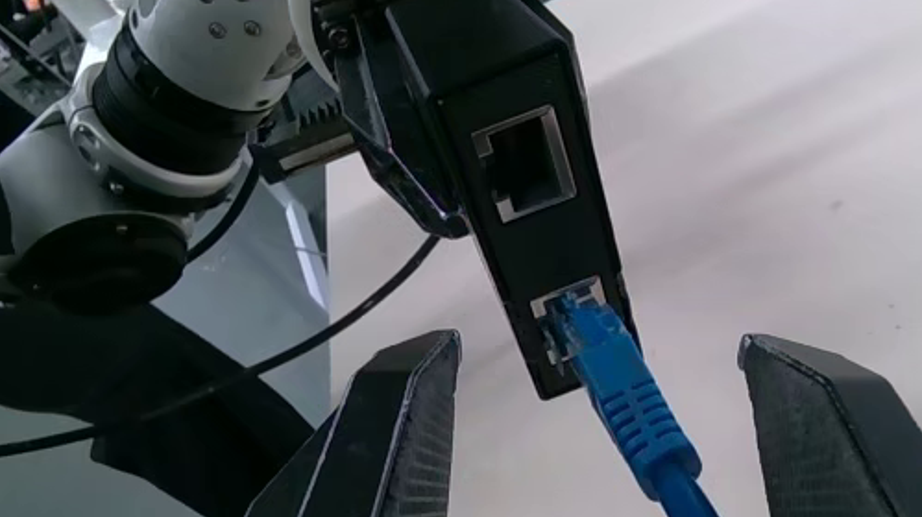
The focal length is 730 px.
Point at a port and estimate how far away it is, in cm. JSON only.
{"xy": [520, 150], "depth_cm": 10.9}
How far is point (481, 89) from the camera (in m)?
0.103
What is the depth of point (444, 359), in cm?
9.8
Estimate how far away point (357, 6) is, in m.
0.142
